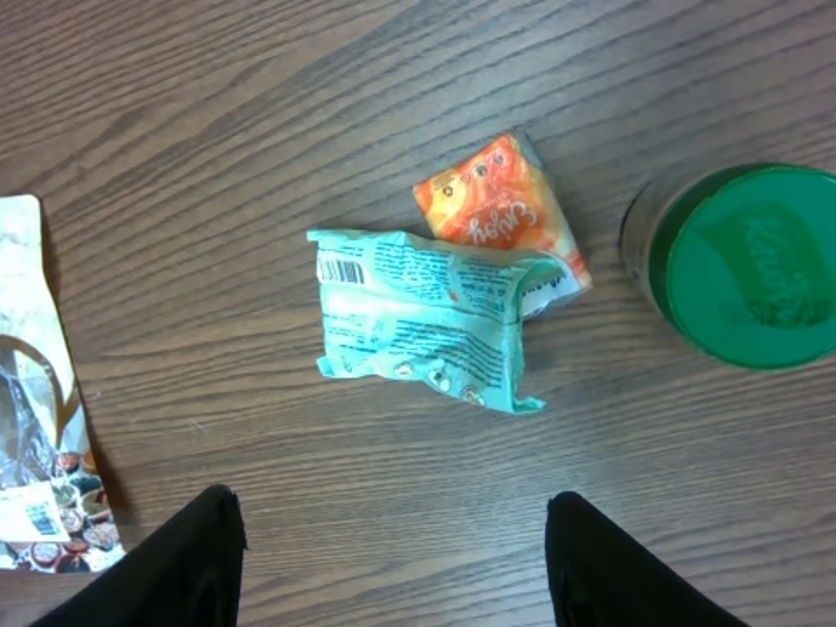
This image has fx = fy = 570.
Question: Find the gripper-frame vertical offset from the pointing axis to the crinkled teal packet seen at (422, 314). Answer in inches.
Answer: down 1.3

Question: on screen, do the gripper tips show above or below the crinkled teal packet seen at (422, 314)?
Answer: below

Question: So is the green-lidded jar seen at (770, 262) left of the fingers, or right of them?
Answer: right

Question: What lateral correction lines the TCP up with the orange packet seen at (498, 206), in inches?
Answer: right 1.5

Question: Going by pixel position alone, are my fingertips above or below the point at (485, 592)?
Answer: above

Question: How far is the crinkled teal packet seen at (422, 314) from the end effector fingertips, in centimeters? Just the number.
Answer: 15.9

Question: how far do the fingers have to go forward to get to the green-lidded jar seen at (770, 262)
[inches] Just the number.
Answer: 3.8

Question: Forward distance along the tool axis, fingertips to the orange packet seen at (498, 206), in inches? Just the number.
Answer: 6.5

